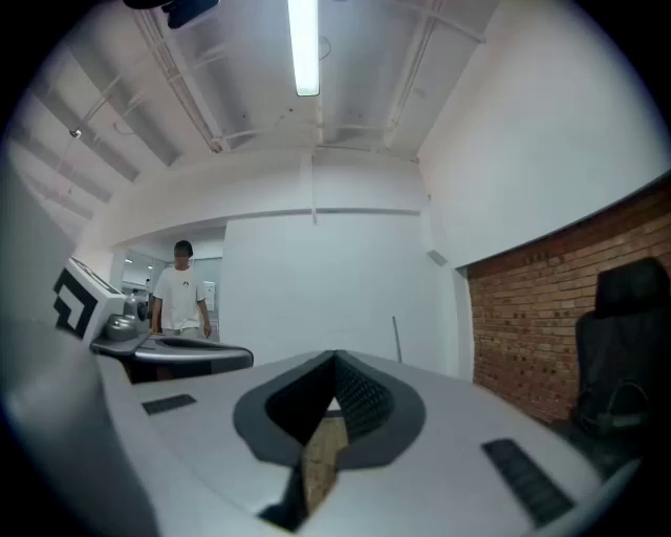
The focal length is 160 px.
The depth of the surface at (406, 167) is 1.7 meters.
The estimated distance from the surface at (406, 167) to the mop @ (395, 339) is 2.0 meters.
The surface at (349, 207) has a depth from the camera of 1.6 meters.
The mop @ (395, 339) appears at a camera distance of 1.4 meters.
